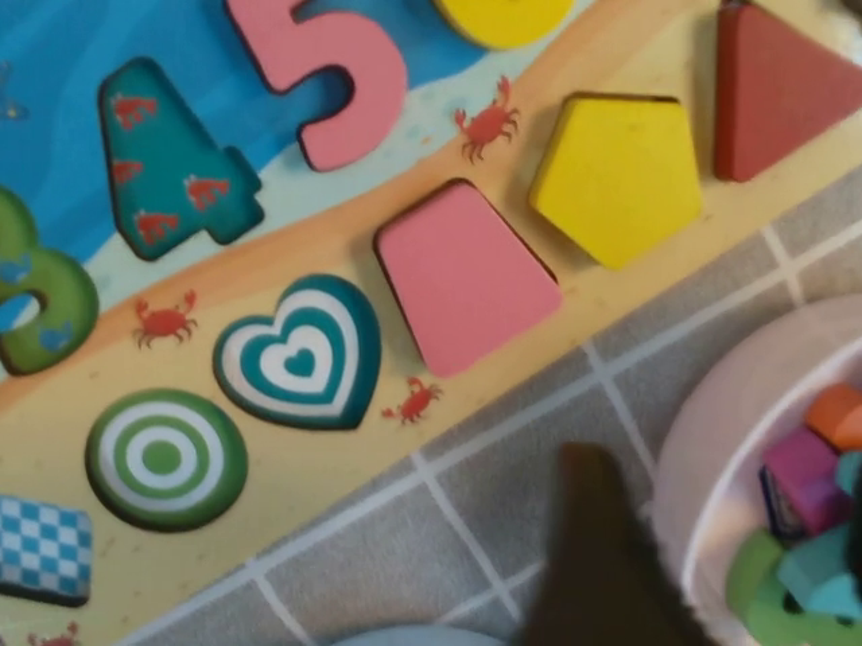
How wide is the pink square near (x=472, y=285), for grasping purposes?
0.028 metres

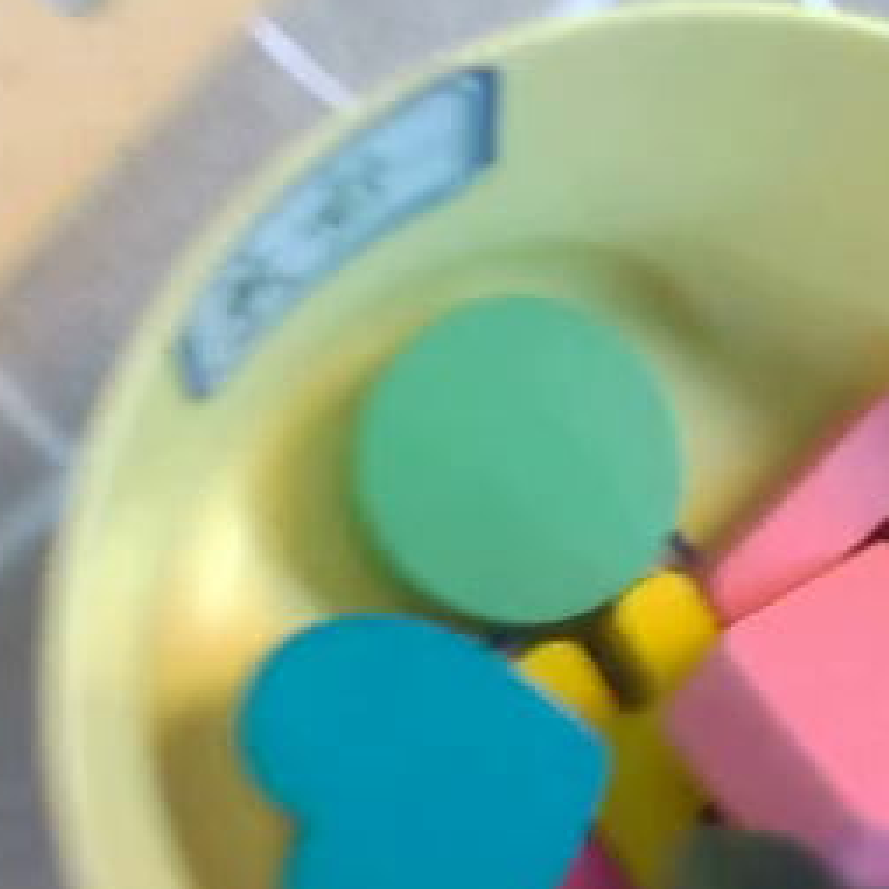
How wide is the green disc, for grasping purposes?
0.031 metres

